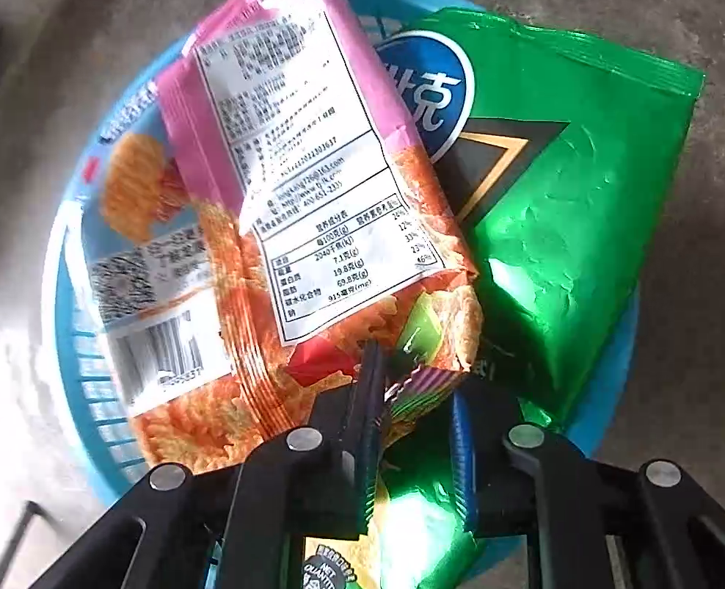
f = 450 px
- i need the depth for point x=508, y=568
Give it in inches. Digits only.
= 12.1
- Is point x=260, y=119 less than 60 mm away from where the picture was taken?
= No.
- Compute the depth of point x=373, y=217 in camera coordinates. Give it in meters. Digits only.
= 0.117
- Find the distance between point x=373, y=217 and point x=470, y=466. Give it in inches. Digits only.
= 2.7
